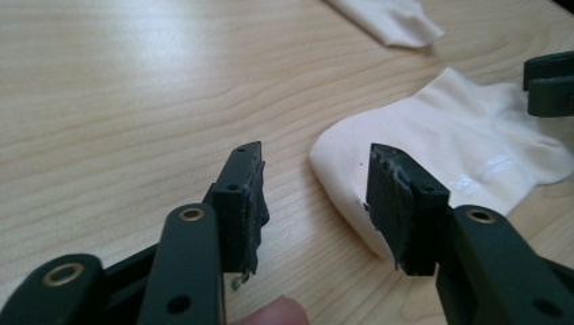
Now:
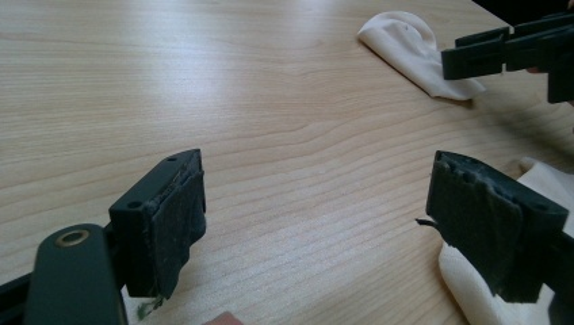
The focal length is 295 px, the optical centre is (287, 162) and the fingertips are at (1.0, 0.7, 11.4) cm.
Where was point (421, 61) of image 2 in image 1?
[376, 6]
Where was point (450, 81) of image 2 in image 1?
[406, 27]
